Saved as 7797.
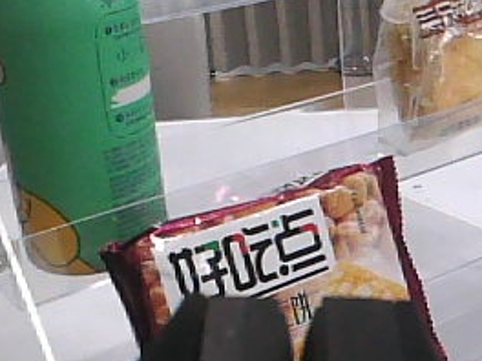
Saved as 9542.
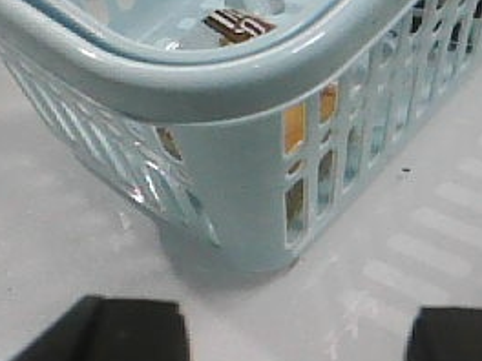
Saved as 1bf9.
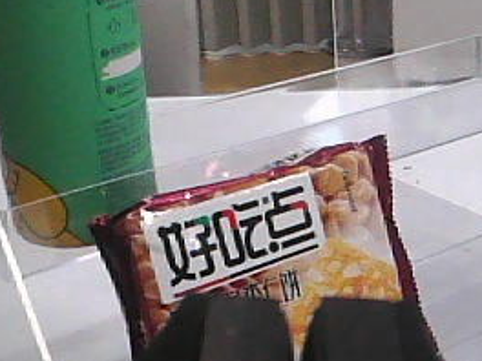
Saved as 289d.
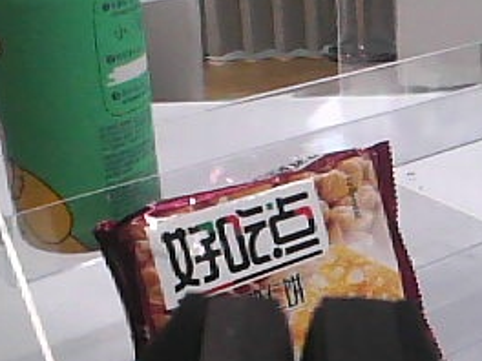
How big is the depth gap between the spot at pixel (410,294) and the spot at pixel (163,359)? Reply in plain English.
By about 32.2 centimeters.
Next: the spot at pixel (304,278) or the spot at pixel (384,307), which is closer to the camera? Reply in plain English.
The spot at pixel (384,307), it seems.
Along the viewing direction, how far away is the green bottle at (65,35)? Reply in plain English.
That's 36.3 centimeters.
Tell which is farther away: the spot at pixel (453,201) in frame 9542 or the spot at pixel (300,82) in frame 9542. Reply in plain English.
The spot at pixel (453,201) in frame 9542 is the farther one.
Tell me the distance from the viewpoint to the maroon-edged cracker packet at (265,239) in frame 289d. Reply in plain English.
Its depth is about 37.8 centimeters.
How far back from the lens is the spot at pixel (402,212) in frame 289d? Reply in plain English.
It's about 65.6 centimeters away.
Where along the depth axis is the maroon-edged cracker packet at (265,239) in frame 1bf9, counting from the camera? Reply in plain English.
Around 37.8 centimeters.
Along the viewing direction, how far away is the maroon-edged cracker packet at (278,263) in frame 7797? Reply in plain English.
I'd estimate 38.0 centimeters.
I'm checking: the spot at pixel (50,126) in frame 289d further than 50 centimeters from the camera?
No
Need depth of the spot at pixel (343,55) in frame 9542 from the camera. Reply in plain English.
Around 27.1 centimeters.
